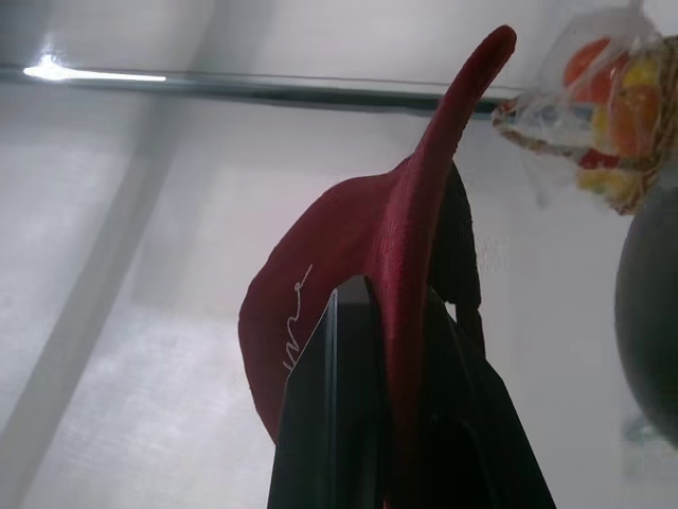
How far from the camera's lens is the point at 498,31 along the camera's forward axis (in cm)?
8.4

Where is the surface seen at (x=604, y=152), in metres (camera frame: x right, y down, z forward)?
(0.303, -0.119, 0.471)

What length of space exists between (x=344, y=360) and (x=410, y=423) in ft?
0.04

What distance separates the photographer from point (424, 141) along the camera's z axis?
0.261 ft

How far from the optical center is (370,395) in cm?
6.1

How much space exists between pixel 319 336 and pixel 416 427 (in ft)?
0.07

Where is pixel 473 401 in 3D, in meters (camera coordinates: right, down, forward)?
(0.020, 0.022, 0.063)

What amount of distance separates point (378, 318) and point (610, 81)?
54.3cm

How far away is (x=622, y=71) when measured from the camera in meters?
0.46

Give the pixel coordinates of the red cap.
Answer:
(360, 233)

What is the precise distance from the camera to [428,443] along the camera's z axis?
0.06 meters

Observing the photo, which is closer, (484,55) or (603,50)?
(484,55)

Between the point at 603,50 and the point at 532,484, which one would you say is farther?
the point at 603,50

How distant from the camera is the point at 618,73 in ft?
1.53

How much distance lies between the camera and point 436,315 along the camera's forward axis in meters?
0.07

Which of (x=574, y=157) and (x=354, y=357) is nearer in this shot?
(x=354, y=357)

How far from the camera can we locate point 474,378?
67 mm
